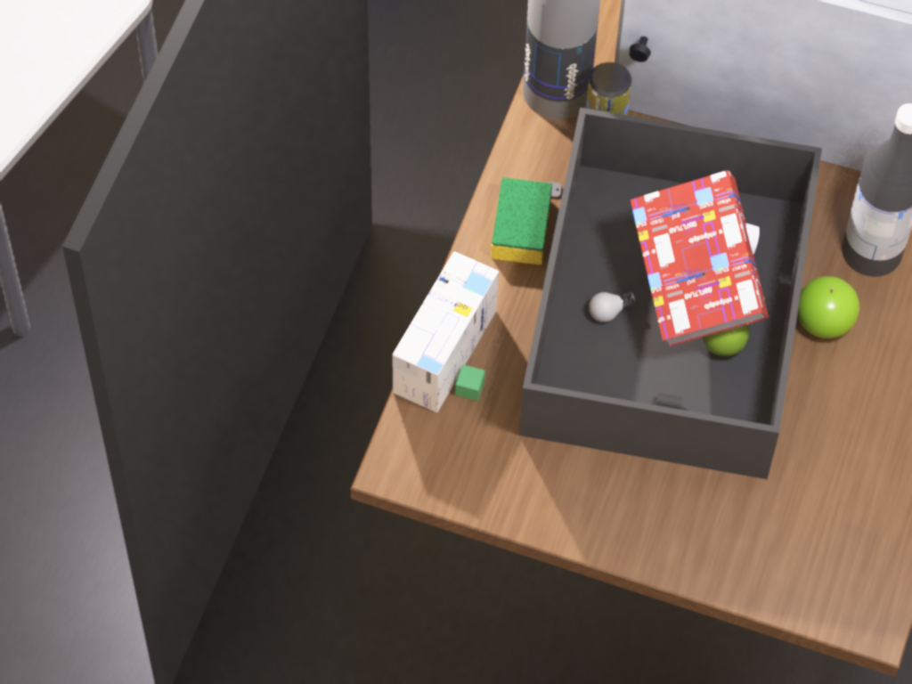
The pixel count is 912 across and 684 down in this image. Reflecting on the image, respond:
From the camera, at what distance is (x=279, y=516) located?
13.711ft

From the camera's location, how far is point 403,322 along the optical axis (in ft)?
14.271

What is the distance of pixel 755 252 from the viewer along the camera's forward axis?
3404 millimetres

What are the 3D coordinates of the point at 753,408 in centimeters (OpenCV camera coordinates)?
(35.9, 8.0, 329.6)

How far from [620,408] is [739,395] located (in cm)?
20.3

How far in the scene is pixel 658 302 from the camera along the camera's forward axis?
325.5cm

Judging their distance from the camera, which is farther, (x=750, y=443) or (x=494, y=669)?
(x=494, y=669)

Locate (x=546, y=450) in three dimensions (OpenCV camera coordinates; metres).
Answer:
(0.108, 0.129, 3.267)

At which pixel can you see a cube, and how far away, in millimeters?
(470, 382), 3277 millimeters

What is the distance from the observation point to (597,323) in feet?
10.991

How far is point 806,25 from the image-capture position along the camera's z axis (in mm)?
3247

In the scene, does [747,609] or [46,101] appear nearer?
[747,609]

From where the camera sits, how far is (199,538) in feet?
12.859

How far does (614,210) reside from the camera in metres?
3.431

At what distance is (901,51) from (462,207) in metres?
1.334

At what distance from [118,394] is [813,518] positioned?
2.752 ft

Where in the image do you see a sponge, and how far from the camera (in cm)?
[521,221], 337.9 cm

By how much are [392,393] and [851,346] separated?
0.565 metres

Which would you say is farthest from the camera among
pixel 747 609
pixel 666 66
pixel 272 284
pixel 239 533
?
pixel 239 533
